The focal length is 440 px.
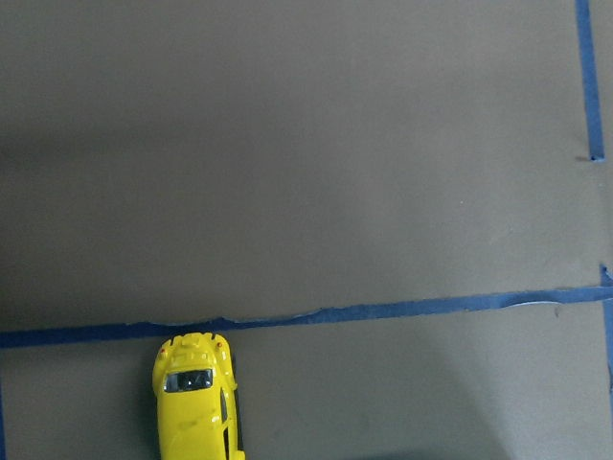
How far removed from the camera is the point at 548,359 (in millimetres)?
293

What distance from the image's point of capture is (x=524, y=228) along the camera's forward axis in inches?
11.56

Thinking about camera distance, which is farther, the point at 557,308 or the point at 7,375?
the point at 557,308

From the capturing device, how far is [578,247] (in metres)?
0.296

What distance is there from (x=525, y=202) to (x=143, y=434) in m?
0.286

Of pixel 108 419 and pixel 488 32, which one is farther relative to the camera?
pixel 488 32

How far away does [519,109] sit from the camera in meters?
0.295

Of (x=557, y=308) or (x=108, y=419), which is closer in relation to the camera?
(x=108, y=419)

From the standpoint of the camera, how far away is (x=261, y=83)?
0.934 ft

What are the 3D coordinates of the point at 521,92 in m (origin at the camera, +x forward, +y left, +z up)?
(0.296, -0.143, 0.091)

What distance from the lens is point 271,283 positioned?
28.2 centimetres

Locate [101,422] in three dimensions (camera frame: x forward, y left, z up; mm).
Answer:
(272, 127, -119)

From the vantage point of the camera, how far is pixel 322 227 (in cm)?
28.5

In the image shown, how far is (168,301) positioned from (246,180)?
0.090m

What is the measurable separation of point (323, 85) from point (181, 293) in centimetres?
16.1

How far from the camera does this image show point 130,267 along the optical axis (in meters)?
0.276

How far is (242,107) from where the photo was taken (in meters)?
0.284

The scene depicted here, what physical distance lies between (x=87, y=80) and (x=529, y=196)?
0.966ft

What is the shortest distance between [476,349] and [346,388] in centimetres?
8.9

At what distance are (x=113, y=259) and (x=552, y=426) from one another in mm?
304

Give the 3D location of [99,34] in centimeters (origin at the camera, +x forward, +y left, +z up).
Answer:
(27.8, 13.1, 12.2)
